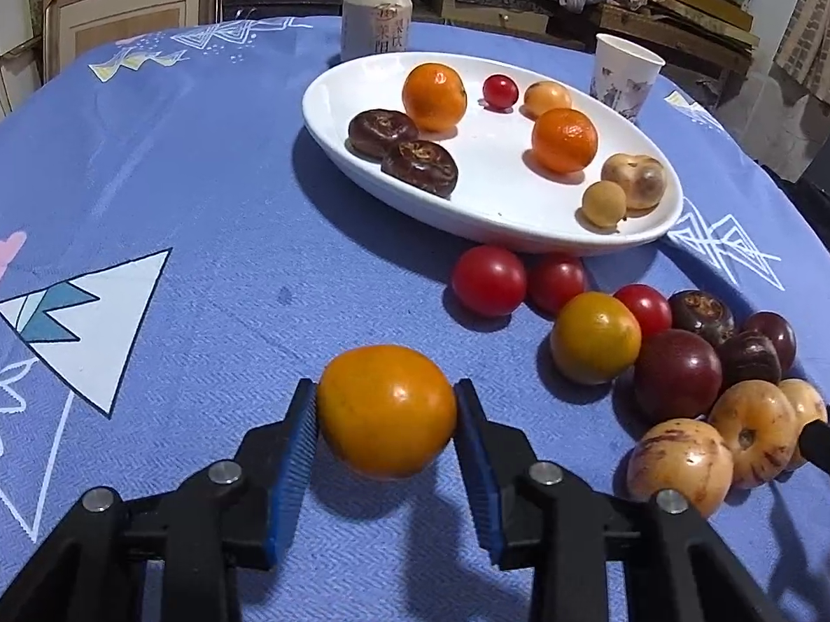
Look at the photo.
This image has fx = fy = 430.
Suppose the left side of the image were blacked out. Would the dark maroon fruit at (698, 313) be hidden?
A: yes
B: no
=> B
I want a half-size crop that excludes the paper cup. Which half do I discard, left or right?
A: left
B: right
=> B
Suppose the round orange-yellow tomato at (383, 401) is rotated so it points at the dark maroon fruit at (698, 313). Does it then point right or left in the camera's view?
A: left
B: right
=> B
Compared with the right side of the image, does the left side show more or less of the blue patterned cloth at (119, 290)?
A: more
B: less
=> A
Starting your eye at the round orange-yellow tomato at (383, 401) in the image and moving it to the paper cup, does your gaze move left or right?
A: left
B: right
=> B
